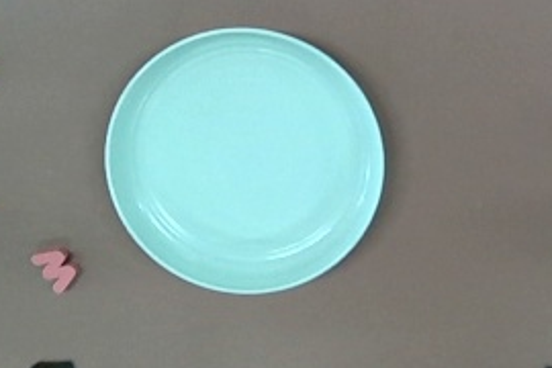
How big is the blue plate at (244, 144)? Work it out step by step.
Physical size ~ 19.8 cm
Edge pixels: (107, 161), (383, 161)
Apparent size = 383 - 107 = 276 px
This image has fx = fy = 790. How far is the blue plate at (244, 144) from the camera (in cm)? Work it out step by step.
Depth = focal length * physical size / apparent size = 790 * 19.8 / 276 = 56.7 cm
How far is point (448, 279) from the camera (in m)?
0.61
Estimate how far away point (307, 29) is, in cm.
57.0
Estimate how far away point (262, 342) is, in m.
0.62
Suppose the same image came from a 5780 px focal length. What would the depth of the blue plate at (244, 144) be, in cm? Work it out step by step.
Depth = focal length * physical size / apparent size = 5780 * 19.8 / 276 = 414.7 cm
